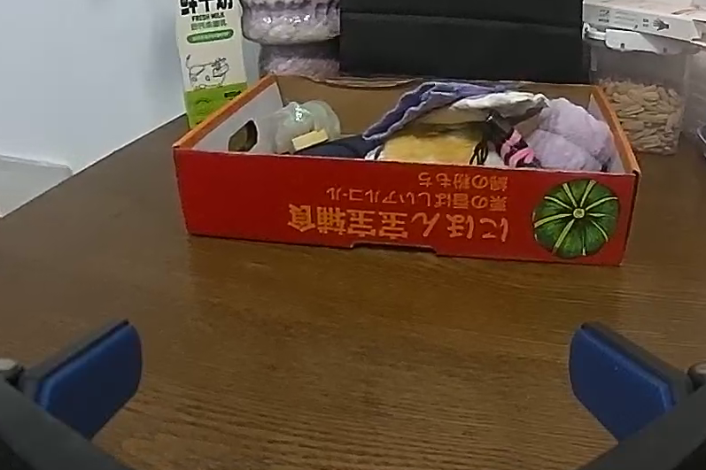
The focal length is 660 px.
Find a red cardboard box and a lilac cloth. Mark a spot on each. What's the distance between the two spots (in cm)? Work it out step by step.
Red cardboard box: at (446, 210), depth ~ 43.5 cm
Lilac cloth: at (432, 94), depth ~ 46.2 cm
Offset in the image plane ~ 8.1 cm
Depth offset = 46.2 - 43.5 = 2.7 cm
Distance = sqrt(offset in the image plane**2 + depth offset**2) = sqrt(8.1**2 + 2.7**2) = 8.5 cm
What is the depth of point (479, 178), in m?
0.42
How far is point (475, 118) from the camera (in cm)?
49.2
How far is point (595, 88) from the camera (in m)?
0.59
